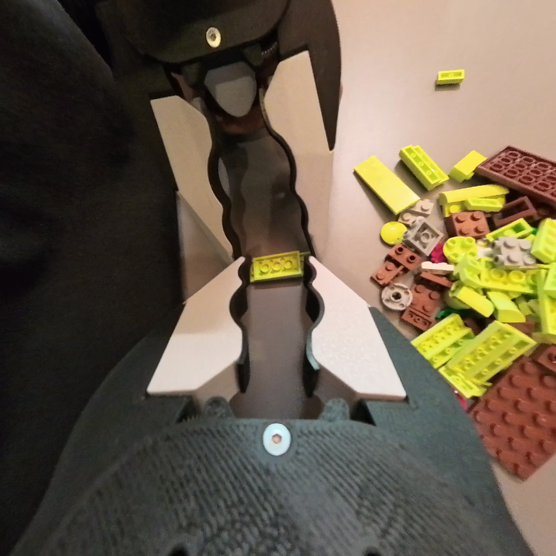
Operator: Work out how far the surface at (250, 250) is from the surface at (209, 256).
A) 12 centimetres
B) 6 centimetres
C) 3 centimetres
D) 22 centimetres
Robot: C
Operator: Give me the depth of the surface at (511, 394).
A) 11 centimetres
B) 5 centimetres
C) 7 centimetres
Robot: A
Operator: Say the depth of the surface at (478, 110).
A) 49 centimetres
B) 23 centimetres
C) 34 centimetres
D) 16 centimetres
Robot: D
Operator: From where this photo was taken, how far away is the surface at (153, 101)?
A) 17 centimetres
B) 11 centimetres
Robot: B
Operator: Which one is closer to the lens, the surface at (503, 347) or the surface at (250, 250), in this image?
A) the surface at (250, 250)
B) the surface at (503, 347)
Robot: B
Operator: The surface at (209, 256) is further than the surface at (18, 227) by how much?
A) 8 centimetres
B) 6 centimetres
Robot: B
Operator: I need the actual distance from the surface at (18, 227) to the surface at (478, 110), not the on-screen one.
A) 17 centimetres
B) 29 centimetres
Robot: B
